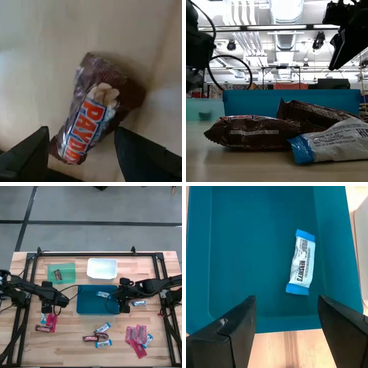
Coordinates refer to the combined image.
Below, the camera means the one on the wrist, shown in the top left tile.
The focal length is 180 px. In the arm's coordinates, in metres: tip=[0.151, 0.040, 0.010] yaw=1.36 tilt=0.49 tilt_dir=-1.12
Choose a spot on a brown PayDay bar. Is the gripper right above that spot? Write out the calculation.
Brown PayDay bar: pixel (95, 121)
Spot straight below the gripper: (82, 134)
Error right in the picture ≈ 0.007 m
Error up in the picture ≈ 0.012 m
Picture right, in the arm's axes = (cos(yaw), sin(yaw)) = (cos(1.36), sin(1.36)) = (0.209, 0.978)
Picture up, in the arm's axes = (-sin(yaw), cos(yaw)) = (-0.978, 0.209)
Move = error right × picture right + error up × picture up = 0.007 × (0.209, 0.978) + 0.012 × (-0.978, 0.209) = (-0.010, 0.009) m
Goal = tip + move = (0.151, 0.040) + (-0.010, 0.009) = (0.141, 0.049) m
Distance to move = √((-0.010)² + 0.009²) = 0.013 m
Lined up (within 0.02 m)? 0.013 < 0.02, so yes
